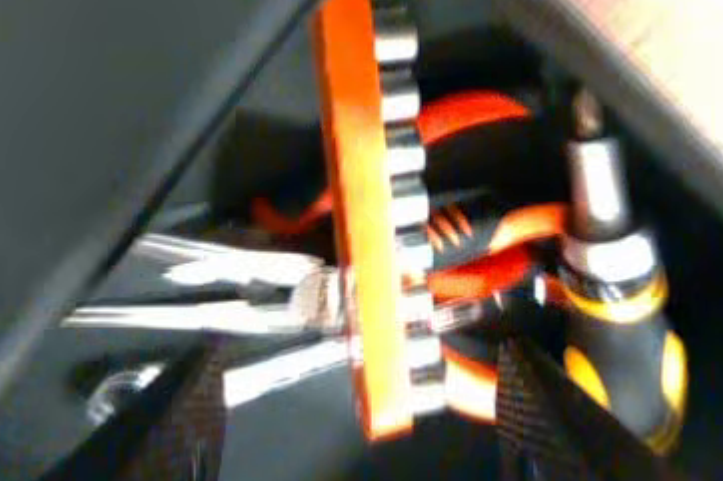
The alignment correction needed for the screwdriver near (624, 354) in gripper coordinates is 7 centimetres to the right and 5 centimetres down.
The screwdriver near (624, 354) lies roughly 10 centimetres from the fingertips.
